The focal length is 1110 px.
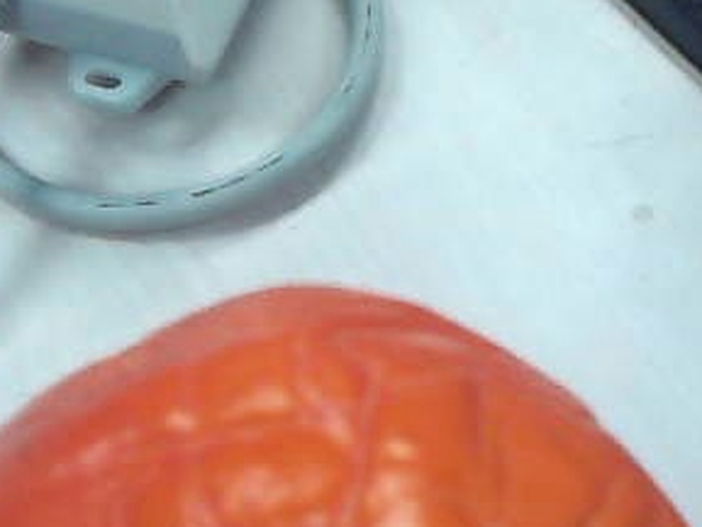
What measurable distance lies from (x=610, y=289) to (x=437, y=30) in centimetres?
6.7

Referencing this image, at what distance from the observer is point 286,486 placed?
2.94 inches

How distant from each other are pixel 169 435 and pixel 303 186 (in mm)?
136

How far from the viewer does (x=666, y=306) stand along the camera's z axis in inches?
7.69

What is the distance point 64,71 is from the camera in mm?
227

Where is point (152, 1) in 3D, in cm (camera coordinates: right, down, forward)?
(-3.3, -4.4, 19.0)

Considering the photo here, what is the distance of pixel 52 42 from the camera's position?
20.8 cm

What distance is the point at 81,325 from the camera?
0.20 metres

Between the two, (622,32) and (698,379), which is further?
(622,32)

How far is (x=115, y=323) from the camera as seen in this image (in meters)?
0.20

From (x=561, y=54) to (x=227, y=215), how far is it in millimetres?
74

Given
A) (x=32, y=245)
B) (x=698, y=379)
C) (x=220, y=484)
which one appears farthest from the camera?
(x=32, y=245)

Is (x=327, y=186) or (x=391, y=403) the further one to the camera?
(x=327, y=186)

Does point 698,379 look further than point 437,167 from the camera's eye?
No

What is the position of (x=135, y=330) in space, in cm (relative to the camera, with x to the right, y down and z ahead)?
(-3.9, 1.2, 20.1)

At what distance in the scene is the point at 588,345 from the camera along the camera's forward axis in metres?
0.19

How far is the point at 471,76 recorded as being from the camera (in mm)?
222

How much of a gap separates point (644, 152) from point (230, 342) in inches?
5.64

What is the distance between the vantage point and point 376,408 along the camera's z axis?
0.08 metres

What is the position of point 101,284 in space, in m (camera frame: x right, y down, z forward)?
(-0.046, 0.004, 0.206)

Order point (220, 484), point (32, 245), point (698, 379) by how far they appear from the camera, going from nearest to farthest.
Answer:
point (220, 484)
point (698, 379)
point (32, 245)
